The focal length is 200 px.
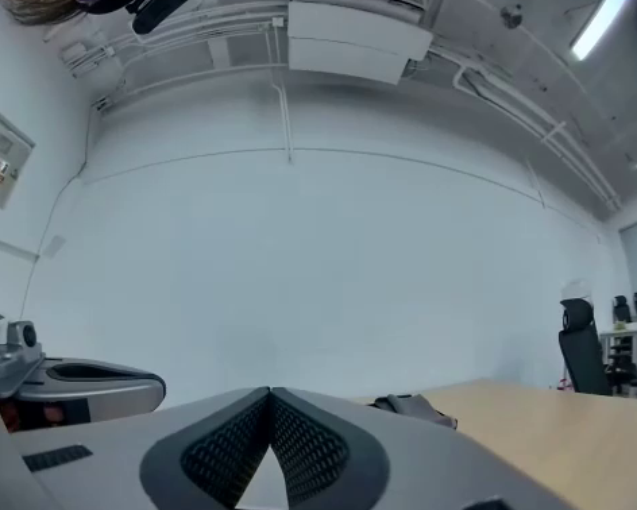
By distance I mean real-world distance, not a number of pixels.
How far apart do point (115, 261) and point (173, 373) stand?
2.333 ft

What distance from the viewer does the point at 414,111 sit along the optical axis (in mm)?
1537

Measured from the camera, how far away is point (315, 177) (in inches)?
43.15

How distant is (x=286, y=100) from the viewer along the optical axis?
1.30 metres

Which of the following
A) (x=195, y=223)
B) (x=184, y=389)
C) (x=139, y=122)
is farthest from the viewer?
(x=139, y=122)

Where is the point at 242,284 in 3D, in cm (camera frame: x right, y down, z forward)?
(-34.2, 12.8, 86.7)

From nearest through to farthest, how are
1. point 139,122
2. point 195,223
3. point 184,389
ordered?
point 184,389
point 195,223
point 139,122

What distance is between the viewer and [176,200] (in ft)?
3.09

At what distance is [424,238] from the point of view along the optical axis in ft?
3.55

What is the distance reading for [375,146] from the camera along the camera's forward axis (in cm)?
124.4

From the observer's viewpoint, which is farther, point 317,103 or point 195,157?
point 317,103

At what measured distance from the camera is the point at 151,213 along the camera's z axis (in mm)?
898

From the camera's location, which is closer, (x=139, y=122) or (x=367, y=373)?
(x=367, y=373)

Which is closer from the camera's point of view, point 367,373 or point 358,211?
point 367,373

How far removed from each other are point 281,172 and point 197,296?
2.554ft

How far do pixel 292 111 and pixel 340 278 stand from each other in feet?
3.81

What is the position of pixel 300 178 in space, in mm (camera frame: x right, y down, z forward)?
(-89, -411, 1079)

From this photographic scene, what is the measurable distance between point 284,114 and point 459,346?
5.309 ft

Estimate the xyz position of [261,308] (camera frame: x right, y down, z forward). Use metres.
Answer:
(-0.249, 0.234, 0.849)

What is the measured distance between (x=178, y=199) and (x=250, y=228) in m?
0.46

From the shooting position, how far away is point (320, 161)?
1.14 meters

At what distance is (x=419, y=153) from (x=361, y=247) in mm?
844

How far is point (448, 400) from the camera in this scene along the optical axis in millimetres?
677
